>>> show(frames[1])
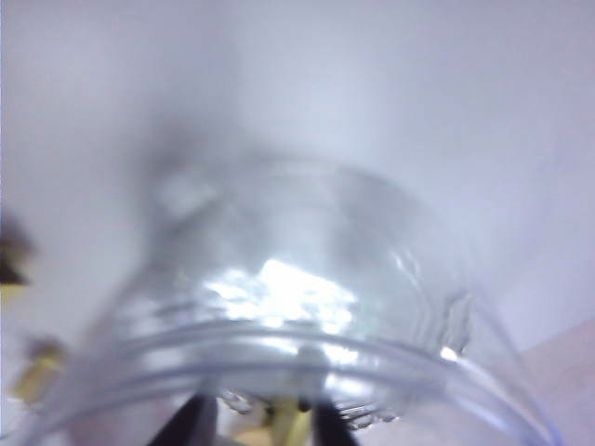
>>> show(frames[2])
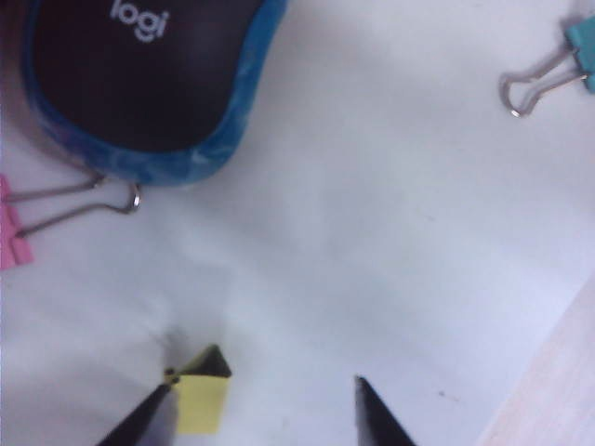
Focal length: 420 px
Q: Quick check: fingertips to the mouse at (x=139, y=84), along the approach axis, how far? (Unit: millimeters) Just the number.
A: 30
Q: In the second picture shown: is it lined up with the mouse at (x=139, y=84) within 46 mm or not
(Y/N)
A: N
